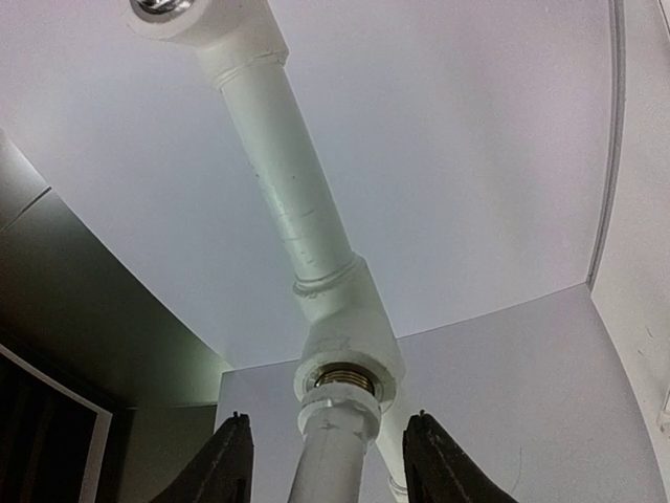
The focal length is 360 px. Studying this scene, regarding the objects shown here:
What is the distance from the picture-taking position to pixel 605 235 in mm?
551

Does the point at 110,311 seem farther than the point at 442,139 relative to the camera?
Yes

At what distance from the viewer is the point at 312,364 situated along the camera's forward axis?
11.7 centimetres

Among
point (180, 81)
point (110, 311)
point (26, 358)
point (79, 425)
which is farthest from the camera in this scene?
point (79, 425)

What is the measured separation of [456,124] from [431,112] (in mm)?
42

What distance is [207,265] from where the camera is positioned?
26.32 inches

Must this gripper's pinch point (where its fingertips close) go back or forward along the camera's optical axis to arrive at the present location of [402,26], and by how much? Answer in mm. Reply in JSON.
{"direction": "forward", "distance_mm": 275}

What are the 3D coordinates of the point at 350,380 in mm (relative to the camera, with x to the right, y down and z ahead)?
(7, 41, 111)

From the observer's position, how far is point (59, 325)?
3.058 feet

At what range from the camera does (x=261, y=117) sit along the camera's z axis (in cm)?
10.9

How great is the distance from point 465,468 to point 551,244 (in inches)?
27.73

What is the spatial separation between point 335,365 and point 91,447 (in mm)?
1805

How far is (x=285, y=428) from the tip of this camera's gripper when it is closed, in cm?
79.2

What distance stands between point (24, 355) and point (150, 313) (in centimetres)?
83.2

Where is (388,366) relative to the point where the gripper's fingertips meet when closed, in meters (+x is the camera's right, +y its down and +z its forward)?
(0.019, -0.012, 0.027)

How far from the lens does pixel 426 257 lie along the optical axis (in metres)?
0.65

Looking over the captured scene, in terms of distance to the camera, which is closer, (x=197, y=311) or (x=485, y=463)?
(x=485, y=463)

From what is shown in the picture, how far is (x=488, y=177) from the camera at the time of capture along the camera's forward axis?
1.723 ft

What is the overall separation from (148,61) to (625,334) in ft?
3.03

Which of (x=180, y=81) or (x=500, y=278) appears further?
(x=500, y=278)

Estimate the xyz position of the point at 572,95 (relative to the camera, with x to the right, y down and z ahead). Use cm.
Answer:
(35.8, -22.9, 41.0)

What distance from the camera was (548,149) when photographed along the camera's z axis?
18.86 inches

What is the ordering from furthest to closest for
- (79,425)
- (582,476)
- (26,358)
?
1. (79,425)
2. (26,358)
3. (582,476)

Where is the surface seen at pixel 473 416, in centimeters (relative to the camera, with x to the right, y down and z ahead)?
(30.1, 33.8, 65.0)

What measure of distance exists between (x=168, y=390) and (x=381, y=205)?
3.712 feet

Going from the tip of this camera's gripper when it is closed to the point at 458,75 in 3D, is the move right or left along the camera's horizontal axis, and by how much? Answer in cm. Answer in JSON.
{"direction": "right", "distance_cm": 16.8}

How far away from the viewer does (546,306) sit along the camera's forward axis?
0.74m
